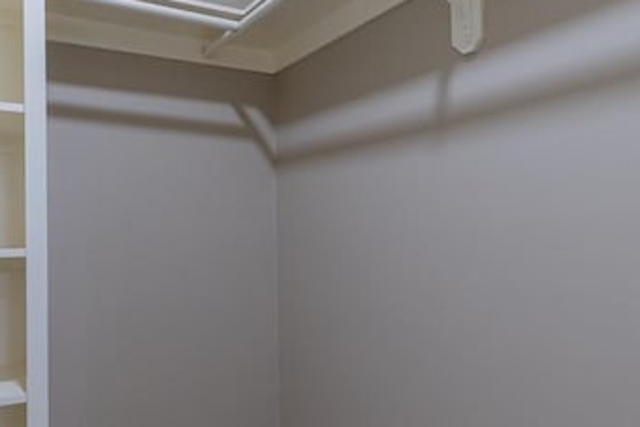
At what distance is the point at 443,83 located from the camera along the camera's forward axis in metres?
1.45

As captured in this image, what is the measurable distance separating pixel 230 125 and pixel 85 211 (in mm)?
655

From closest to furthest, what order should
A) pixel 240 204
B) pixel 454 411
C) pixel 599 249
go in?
pixel 599 249 < pixel 454 411 < pixel 240 204

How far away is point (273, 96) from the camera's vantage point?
2.12m

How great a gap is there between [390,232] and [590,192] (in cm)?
58

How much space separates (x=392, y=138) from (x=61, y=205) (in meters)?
1.10

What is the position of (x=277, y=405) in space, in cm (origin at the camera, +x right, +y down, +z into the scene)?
(-19, 80, 209)

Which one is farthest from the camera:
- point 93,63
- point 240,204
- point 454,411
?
point 240,204

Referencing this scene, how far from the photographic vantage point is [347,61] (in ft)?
5.86

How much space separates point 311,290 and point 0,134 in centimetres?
117

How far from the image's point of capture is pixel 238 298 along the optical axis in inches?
78.6

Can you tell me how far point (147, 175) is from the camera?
1800 millimetres

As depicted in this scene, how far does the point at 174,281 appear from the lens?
6.05 ft

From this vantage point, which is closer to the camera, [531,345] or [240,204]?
[531,345]

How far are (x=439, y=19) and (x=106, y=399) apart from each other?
1.60 meters

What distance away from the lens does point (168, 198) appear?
1.84m

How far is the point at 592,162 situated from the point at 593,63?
0.67 ft

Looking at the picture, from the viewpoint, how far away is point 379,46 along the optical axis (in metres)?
1.66

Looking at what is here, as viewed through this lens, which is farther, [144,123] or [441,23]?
[144,123]

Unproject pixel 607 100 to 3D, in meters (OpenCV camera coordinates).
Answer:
(0.56, -0.22, 1.13)

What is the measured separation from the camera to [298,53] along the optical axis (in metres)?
1.97

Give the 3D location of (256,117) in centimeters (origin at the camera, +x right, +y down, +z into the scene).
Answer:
(-27, -39, 207)

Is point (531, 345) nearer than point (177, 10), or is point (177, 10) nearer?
point (531, 345)
